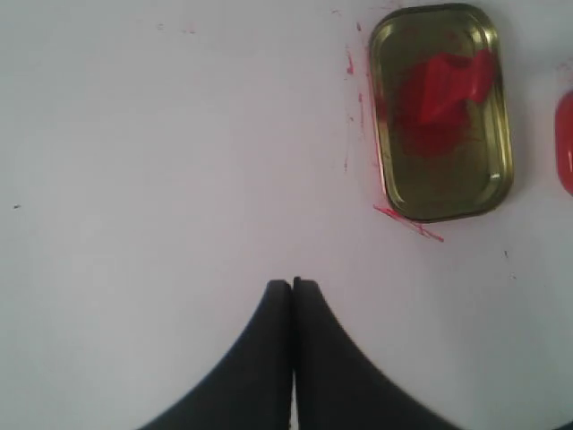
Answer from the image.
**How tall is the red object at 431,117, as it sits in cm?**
4.9 cm.

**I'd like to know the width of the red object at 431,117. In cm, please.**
4.5 cm.

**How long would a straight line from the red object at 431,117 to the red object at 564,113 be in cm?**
8.4 cm.

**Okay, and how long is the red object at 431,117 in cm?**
6.4 cm.

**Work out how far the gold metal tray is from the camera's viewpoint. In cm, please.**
28.7 cm.

